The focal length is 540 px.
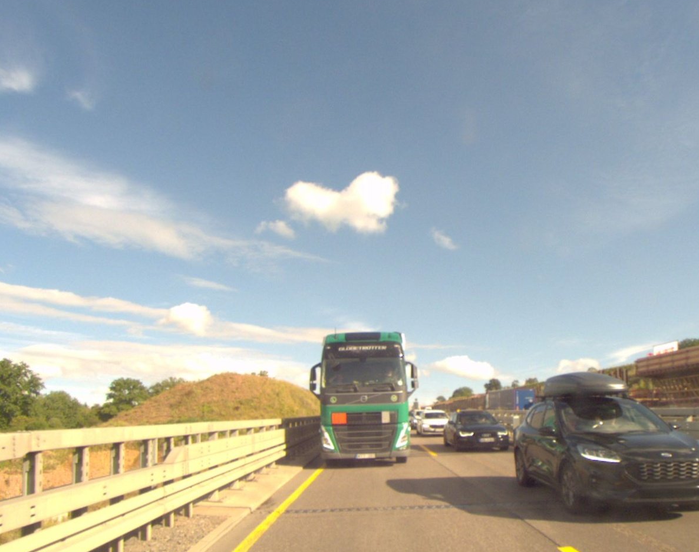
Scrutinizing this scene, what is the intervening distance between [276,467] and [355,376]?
3580 millimetres

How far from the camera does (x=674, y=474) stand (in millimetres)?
6135

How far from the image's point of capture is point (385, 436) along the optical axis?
13.6 meters

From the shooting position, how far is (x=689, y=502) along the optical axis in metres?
5.83

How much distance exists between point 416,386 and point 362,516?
7.32 m

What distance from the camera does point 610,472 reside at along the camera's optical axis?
6259 mm

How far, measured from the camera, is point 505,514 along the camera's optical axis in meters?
7.40

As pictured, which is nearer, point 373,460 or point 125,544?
point 125,544

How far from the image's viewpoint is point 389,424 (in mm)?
13997

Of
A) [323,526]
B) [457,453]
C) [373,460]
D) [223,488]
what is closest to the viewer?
[323,526]

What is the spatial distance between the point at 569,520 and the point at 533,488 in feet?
10.0

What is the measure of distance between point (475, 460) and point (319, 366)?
5764 millimetres

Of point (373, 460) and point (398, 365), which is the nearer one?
point (373, 460)

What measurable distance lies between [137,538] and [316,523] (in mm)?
2943

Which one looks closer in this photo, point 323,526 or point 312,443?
point 323,526

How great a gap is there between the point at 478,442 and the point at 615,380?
1463 inches

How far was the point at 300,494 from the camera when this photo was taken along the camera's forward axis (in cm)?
1006

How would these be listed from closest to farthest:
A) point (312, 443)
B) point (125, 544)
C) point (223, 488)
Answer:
1. point (125, 544)
2. point (223, 488)
3. point (312, 443)

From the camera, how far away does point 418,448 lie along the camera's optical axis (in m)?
20.7

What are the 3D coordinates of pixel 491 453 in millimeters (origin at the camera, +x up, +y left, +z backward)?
(-6113, -5011, -17765)

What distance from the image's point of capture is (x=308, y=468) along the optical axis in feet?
47.9

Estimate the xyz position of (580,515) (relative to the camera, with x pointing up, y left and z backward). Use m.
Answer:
(-3.16, -3.13, -6.53)

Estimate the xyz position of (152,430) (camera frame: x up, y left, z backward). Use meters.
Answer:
(-19.89, 25.56, -68.91)
